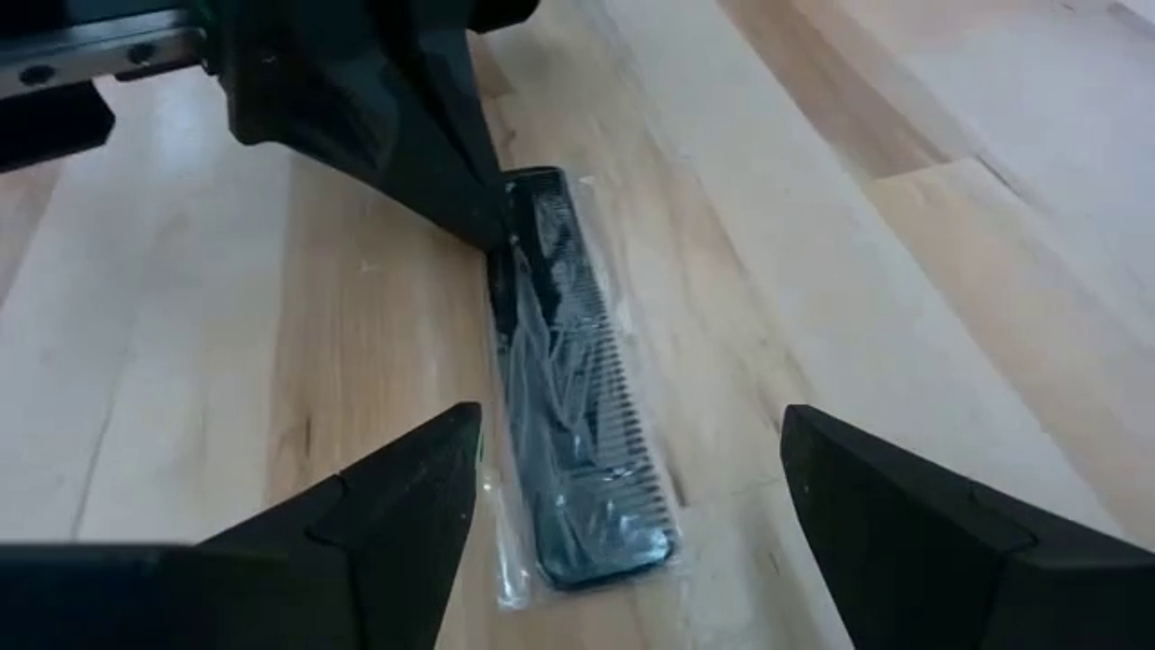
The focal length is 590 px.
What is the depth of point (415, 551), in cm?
7.6
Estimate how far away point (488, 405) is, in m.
0.146
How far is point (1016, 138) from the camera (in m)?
0.181
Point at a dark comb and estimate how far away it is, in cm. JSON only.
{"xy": [587, 472], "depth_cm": 13.3}
